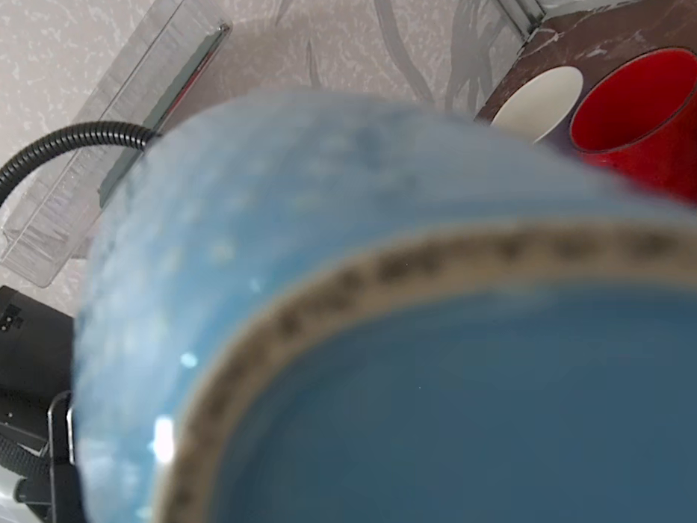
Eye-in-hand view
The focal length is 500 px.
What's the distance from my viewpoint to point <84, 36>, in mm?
The camera is 589 millimetres from point <84, 36>.

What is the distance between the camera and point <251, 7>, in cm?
It's about 66.4 centimetres away.

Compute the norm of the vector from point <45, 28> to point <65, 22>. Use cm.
My estimate is 2.3 centimetres.

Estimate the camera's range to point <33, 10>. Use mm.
The depth is 561 millimetres.

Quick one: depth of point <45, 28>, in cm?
It's roughly 57.0 centimetres from the lens.

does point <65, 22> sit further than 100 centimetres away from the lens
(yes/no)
No.

